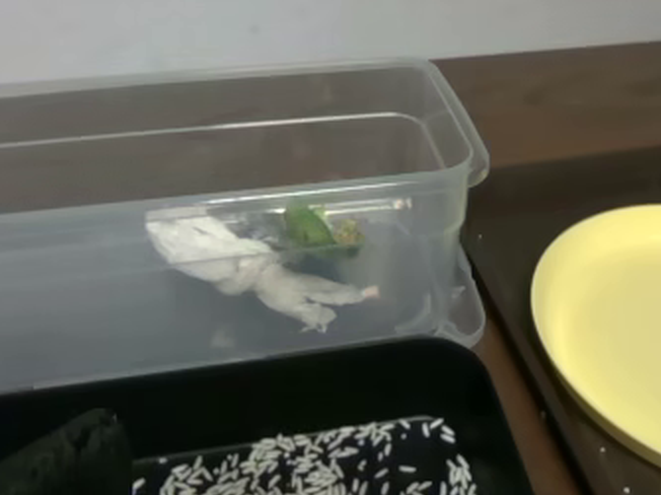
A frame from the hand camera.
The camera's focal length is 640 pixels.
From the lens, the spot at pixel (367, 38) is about 58.4 cm away.
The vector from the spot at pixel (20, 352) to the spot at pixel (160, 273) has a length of 7.5 cm.
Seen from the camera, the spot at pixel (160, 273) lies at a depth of 27.2 cm.
